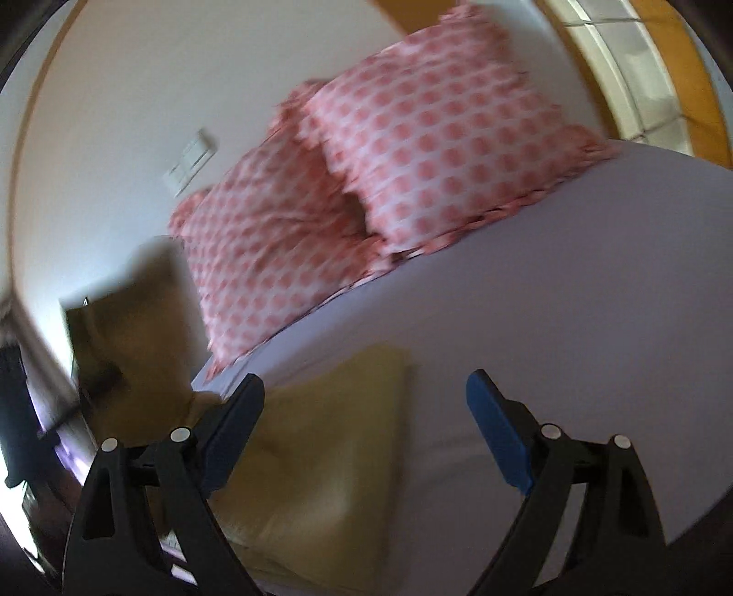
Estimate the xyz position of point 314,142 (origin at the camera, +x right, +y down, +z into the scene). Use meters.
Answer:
(-0.106, -0.316, 0.503)

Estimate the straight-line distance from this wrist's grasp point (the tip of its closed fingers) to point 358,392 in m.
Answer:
0.10

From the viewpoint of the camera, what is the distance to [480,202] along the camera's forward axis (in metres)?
0.37

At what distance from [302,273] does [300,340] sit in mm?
129

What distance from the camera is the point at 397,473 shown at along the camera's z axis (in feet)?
0.53

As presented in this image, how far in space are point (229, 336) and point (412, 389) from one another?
47.4cm

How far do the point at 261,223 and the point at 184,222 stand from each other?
0.32 metres

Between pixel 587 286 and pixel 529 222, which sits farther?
pixel 529 222

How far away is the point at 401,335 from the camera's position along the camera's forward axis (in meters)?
0.29

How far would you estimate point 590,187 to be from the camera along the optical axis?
0.27 metres

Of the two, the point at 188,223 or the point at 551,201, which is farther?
the point at 188,223

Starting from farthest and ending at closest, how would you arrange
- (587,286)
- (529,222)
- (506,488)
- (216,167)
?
(216,167), (529,222), (587,286), (506,488)

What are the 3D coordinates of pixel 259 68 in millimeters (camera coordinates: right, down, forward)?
(-241, -522, 447)

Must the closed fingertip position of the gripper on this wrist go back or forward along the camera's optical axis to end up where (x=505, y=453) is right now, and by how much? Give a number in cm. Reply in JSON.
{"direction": "back", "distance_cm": 5.7}

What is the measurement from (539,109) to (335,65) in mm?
419

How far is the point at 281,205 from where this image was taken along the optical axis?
531 millimetres

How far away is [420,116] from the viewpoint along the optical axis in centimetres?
34.9

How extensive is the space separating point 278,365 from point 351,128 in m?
0.41

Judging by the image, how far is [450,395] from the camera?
19.1 centimetres

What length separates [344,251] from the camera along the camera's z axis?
0.52 metres

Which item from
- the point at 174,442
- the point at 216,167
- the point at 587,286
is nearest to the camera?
the point at 174,442

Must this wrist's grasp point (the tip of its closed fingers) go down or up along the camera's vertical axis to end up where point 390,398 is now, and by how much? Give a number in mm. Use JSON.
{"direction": "down", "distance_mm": 41}

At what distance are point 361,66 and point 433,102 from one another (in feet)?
0.54

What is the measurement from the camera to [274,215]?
53.7cm

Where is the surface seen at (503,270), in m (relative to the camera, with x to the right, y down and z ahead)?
(0.144, -0.029, 0.269)

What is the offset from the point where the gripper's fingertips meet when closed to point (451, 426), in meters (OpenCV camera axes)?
(0.056, 0.049, 0.040)

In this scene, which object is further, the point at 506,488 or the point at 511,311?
the point at 511,311
